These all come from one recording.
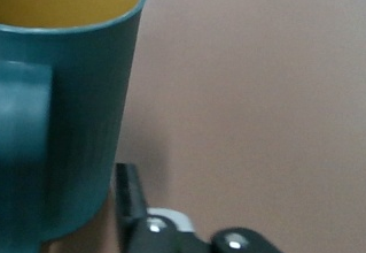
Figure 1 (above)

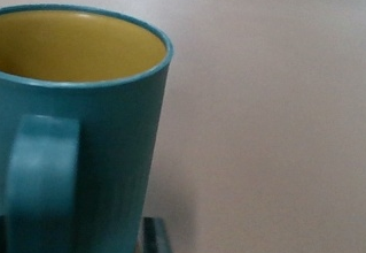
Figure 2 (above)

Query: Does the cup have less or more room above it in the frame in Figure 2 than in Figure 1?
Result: more
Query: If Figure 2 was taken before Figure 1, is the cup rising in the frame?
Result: yes
